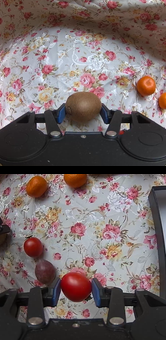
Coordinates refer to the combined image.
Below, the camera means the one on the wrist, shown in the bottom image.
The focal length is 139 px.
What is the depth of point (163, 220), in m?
0.19
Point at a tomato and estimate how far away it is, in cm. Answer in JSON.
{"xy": [76, 287], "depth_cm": 12.0}
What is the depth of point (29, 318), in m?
0.06
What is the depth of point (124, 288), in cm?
20.2
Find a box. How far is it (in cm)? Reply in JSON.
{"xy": [153, 214], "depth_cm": 18.1}
